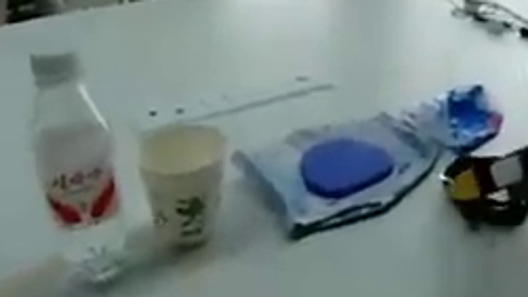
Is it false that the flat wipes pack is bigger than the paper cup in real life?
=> no
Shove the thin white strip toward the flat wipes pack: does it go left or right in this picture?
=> right
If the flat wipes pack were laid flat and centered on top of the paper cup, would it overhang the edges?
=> yes
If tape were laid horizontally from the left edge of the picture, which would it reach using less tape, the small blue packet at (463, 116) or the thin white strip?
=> the thin white strip
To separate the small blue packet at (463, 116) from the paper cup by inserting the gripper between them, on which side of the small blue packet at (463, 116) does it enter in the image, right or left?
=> left
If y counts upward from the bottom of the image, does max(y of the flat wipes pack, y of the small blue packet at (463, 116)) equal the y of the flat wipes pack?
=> no
